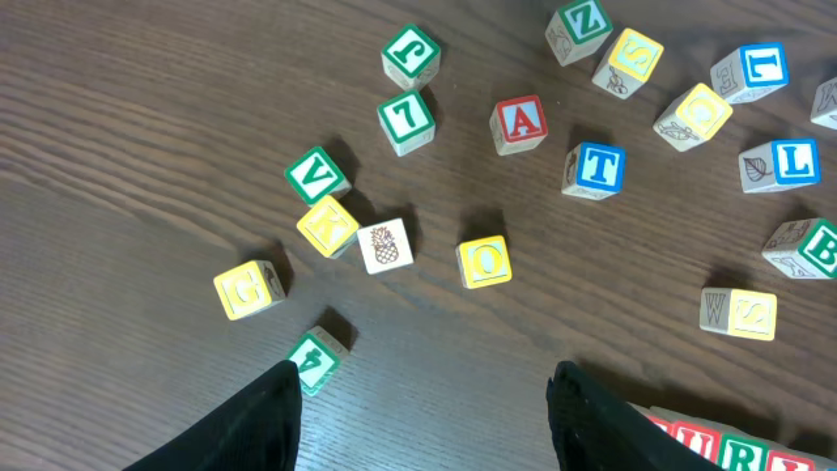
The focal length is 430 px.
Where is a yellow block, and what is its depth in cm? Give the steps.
Position in the image: (327, 226)
Edge pixels: (311, 209), (346, 244)
Apparent size = √((346 - 311)² + (244 - 209)²) = 49 px
Actual size ≈ 3.2 cm
Distance = focal length × actual size / apparent size = 430 × 3.2 / 49 = 28.1 cm
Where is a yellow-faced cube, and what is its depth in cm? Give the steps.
Position in the image: (249, 285)
Edge pixels: (239, 266), (258, 310)
Apparent size = √((258 - 239)² + (310 - 266)²) = 48 px
Actual size ≈ 3.1 cm
Distance = focal length × actual size / apparent size = 430 × 3.1 / 48 = 27.8 cm
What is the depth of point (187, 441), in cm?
6.3
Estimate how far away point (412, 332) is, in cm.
29.9
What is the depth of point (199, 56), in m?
0.32
